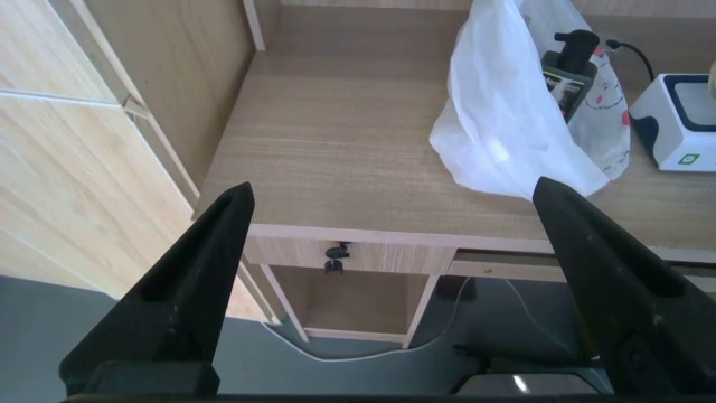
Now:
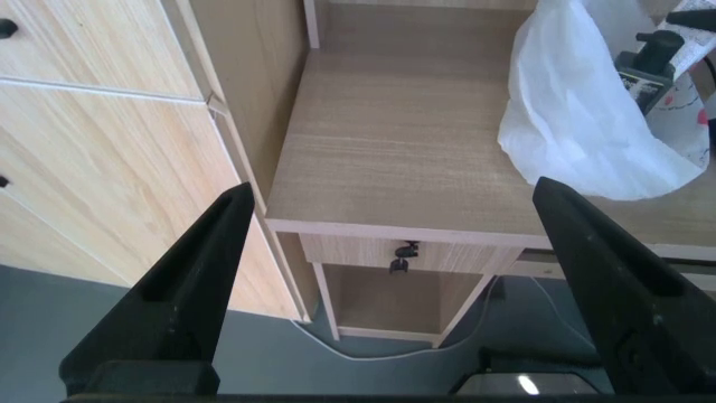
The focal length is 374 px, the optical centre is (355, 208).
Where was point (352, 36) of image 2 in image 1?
[300, 38]
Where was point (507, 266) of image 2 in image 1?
[446, 266]
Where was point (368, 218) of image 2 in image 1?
[294, 219]
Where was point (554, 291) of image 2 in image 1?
[524, 291]
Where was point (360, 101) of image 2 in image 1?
[300, 102]
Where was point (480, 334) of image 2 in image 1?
[450, 334]
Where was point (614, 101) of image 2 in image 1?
[535, 102]
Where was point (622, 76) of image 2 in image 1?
[546, 76]
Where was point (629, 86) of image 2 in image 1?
[553, 86]
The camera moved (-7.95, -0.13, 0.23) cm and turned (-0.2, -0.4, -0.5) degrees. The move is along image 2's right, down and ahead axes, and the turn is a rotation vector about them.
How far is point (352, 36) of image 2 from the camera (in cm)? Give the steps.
Match in image 1: (300, 38)
Lens distortion: small
With the camera's turn undone = (300, 38) rotated by (0.2, 0.4, 0.5) degrees = (304, 36)
Parallax in x = 304 - 352 = -48 px
Pixels from centre = 304 - 355 = -51 px
Depth = (focal length × move right - pixels from centre × move ahead) / parallax = (374 × (-7.95) - (-51) × 0.23) / (-48) = (-2973.3 - (-11.73)) / (-48) = -2961.57 / (-48) = 61.7 cm
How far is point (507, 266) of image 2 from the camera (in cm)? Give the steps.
Match in image 1: (446, 266)
Lens distortion: small
With the camera's turn undone = (446, 266) rotated by (0.2, 0.4, 0.5) degrees = (448, 266)
Parallax in x = 448 - 507 = -59 px
Pixels from centre = 448 - 355 = 93 px
Depth = (focal length × move right - pixels from centre × move ahead) / parallax = (374 × (-7.95) - 93 × 0.23) / (-59) = (-2973.3 - 21.39) / (-59) = -2994.69 / (-59) = 50.8 cm
